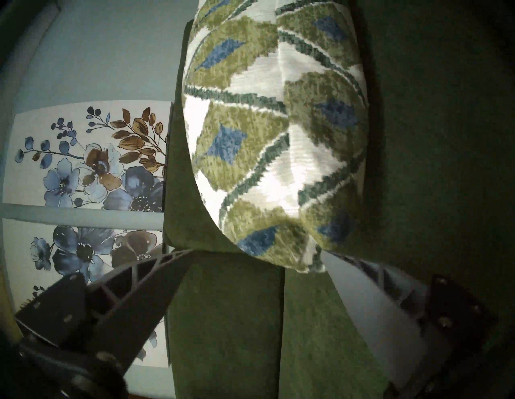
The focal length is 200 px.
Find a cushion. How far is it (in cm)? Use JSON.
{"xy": [274, 92], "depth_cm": 12.8}
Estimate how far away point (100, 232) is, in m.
0.93
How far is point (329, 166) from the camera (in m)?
0.12
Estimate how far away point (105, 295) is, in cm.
6.1
